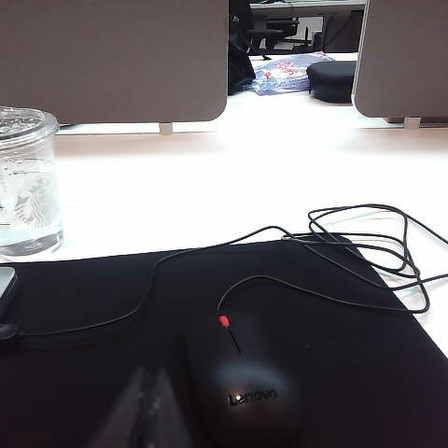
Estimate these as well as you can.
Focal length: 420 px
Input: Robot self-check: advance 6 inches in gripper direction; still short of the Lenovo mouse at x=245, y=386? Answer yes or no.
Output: no
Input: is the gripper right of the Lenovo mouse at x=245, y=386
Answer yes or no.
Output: no
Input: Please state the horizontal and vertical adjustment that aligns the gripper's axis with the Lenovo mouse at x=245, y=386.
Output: right by 1.4 inches, down by 4.6 inches
